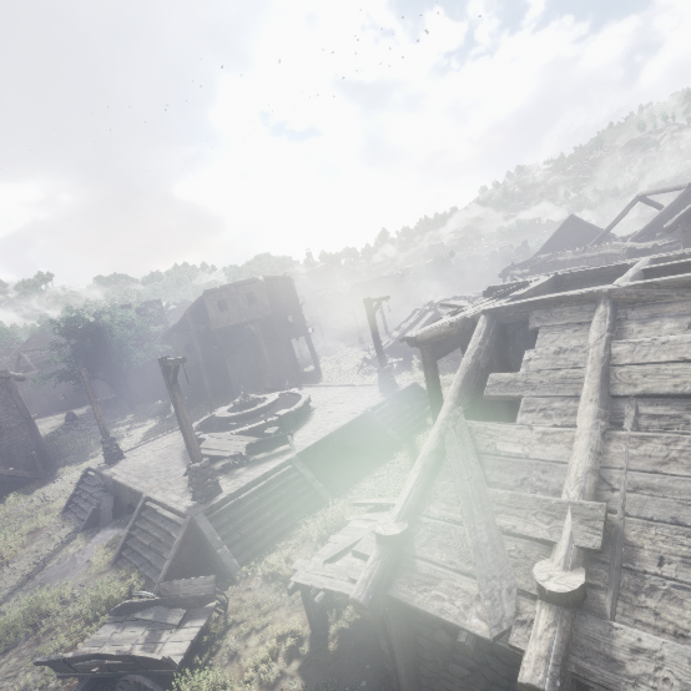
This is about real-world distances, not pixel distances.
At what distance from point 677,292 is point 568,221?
38.5m

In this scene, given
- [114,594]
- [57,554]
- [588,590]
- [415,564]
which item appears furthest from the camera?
[57,554]

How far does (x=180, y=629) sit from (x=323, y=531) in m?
4.11

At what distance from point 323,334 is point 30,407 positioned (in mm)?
42496

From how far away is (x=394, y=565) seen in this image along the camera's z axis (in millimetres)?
5960

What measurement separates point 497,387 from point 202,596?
27.0ft

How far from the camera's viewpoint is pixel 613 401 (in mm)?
5895

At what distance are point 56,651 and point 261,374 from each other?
25.8 meters

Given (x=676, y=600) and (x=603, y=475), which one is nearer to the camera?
(x=676, y=600)

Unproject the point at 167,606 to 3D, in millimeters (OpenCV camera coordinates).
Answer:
(-4201, 6213, 9685)

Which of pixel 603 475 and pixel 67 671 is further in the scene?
pixel 67 671

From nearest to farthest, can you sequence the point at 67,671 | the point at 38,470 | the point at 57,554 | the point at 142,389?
the point at 67,671, the point at 57,554, the point at 38,470, the point at 142,389

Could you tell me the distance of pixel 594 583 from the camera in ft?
14.4

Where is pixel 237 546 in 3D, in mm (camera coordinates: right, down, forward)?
(-3153, 5937, 11903)

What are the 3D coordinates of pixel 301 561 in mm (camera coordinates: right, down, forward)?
(-1012, 5028, 9313)

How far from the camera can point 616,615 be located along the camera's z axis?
4078mm

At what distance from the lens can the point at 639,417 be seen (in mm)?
5490

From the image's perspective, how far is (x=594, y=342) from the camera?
6.75 m

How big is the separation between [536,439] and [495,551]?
6.15 feet

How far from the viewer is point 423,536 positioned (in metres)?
6.01

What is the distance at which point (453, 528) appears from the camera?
19.1ft

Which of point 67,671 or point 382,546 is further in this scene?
point 67,671

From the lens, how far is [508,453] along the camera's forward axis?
6259 millimetres
